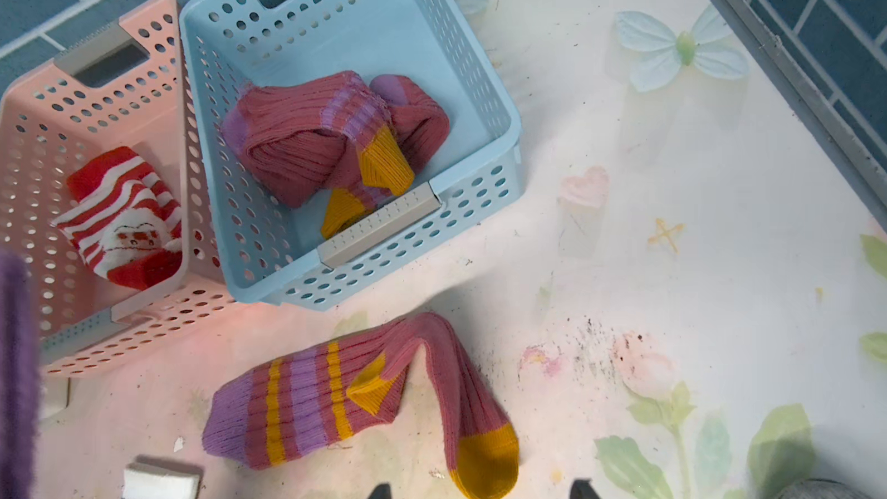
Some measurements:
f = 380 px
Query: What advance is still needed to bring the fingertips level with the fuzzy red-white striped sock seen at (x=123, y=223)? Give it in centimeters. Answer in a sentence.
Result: Looking down the gripper's axis, the fingertips are behind the fuzzy red-white striped sock seen at (x=123, y=223) by 24.2 centimeters.
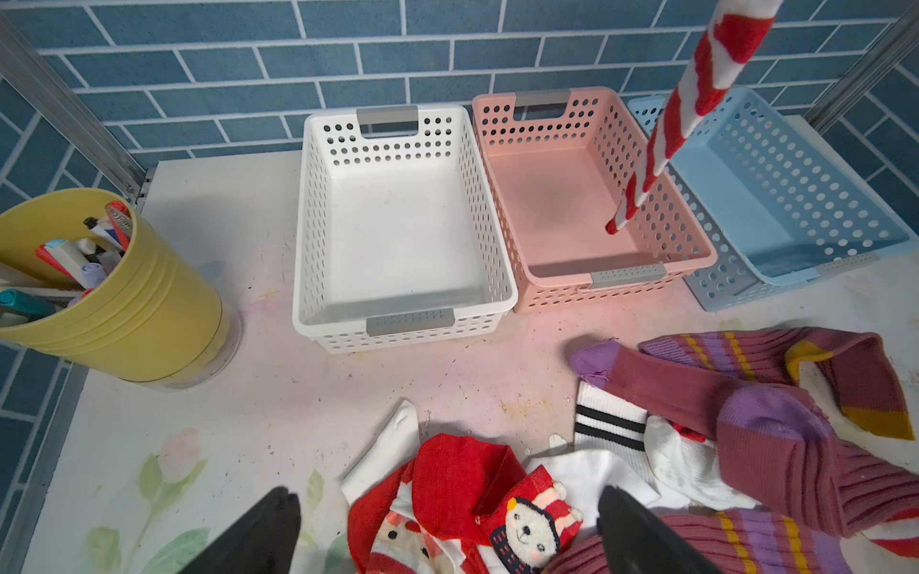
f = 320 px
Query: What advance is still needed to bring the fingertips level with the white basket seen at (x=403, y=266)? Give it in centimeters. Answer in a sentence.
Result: Looking down the gripper's axis, the fingertips are behind the white basket seen at (x=403, y=266) by 32.6 centimeters.
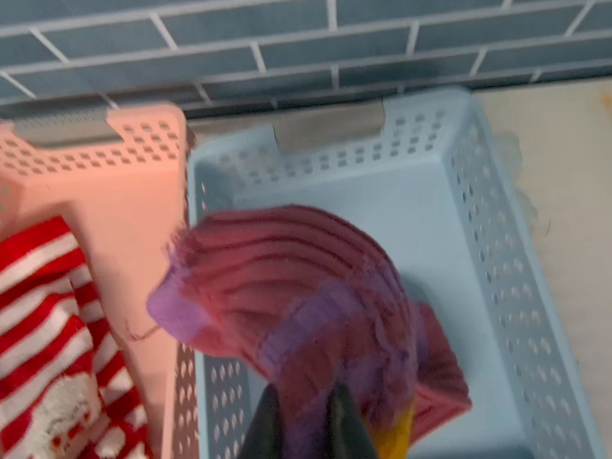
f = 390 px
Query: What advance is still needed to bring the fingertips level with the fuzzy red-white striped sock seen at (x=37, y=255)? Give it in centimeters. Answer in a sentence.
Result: Looking down the gripper's axis, the fingertips are behind the fuzzy red-white striped sock seen at (x=37, y=255) by 21.1 centimeters.
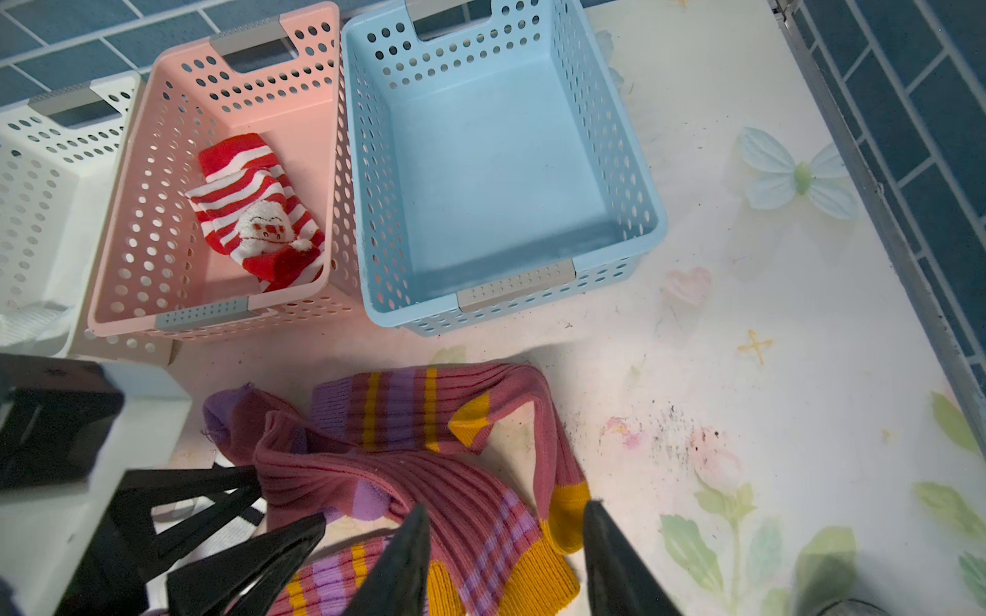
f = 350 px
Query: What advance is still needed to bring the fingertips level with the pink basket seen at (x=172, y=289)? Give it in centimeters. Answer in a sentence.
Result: Looking down the gripper's axis, the fingertips are behind the pink basket seen at (x=172, y=289) by 25.2 centimeters.
